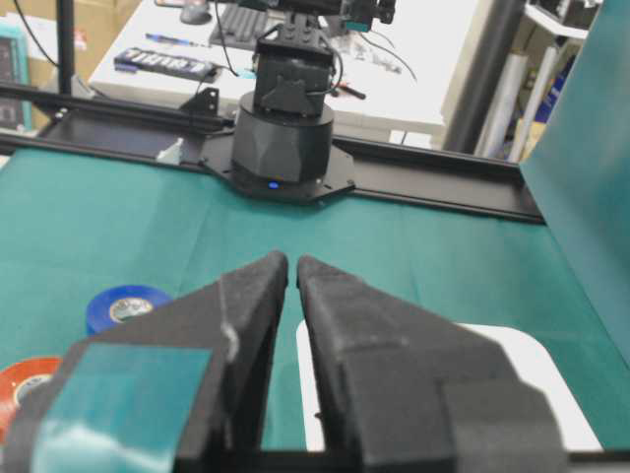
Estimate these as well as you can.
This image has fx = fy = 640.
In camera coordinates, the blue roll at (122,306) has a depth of 55 centimetres.
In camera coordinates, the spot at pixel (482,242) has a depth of 82 centimetres.
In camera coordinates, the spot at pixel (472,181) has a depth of 99 centimetres.
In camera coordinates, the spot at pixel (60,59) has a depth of 97 centimetres.
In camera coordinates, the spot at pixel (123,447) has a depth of 8 centimetres.
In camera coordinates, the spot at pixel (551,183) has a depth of 94 centimetres.
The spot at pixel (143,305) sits 55 centimetres from the camera.
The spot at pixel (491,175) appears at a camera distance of 103 centimetres.
